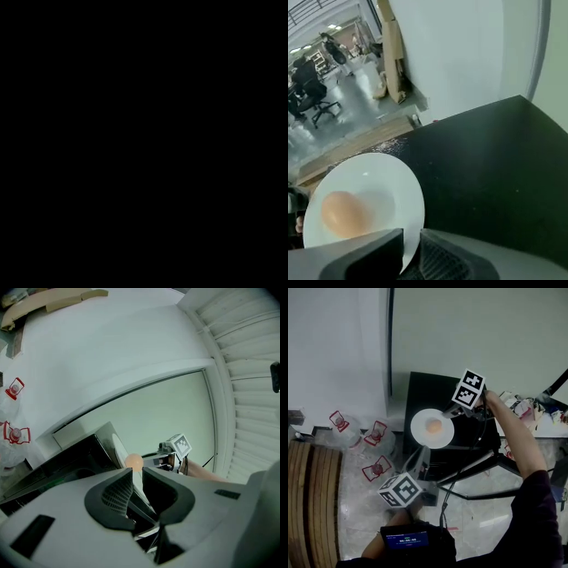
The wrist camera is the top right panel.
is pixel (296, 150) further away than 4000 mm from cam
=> Nope.
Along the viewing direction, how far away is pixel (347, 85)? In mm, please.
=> 2794
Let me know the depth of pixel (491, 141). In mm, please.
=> 159
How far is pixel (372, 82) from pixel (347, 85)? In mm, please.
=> 1243
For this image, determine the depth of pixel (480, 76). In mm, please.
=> 508
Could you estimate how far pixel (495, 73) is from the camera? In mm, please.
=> 420
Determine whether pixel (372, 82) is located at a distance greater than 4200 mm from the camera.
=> Nope.
